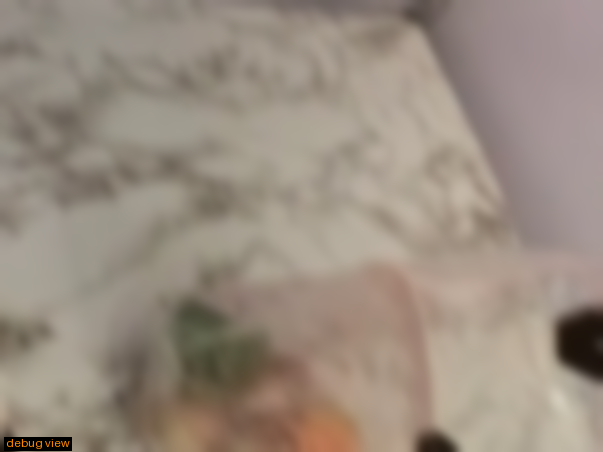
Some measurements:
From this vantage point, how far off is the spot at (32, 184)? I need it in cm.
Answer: 43.5 centimetres
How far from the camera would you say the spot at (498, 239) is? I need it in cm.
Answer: 70.4 centimetres
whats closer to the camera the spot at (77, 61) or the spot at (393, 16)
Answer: the spot at (77, 61)
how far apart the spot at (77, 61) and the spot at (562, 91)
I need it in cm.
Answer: 56.1 centimetres
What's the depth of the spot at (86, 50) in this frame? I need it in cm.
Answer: 50.7 centimetres
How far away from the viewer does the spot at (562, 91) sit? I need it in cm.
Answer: 68.7 centimetres
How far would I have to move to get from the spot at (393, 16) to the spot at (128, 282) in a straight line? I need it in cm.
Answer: 54.2 centimetres
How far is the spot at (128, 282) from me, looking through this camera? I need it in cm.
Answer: 44.7 centimetres
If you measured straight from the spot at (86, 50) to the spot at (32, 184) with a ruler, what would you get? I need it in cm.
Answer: 14.8 centimetres
